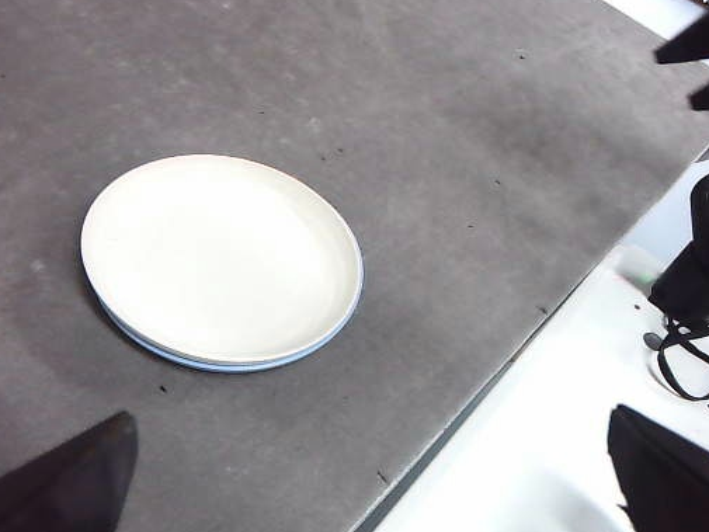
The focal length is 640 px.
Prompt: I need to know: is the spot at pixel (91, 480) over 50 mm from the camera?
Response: yes

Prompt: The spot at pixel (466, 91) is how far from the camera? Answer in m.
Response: 0.746 m

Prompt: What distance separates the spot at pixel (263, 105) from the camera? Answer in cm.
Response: 64.9 cm

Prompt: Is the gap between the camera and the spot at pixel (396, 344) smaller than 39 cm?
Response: no

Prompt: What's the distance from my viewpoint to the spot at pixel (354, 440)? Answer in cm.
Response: 44.0 cm

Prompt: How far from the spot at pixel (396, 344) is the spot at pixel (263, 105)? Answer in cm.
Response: 29.8 cm

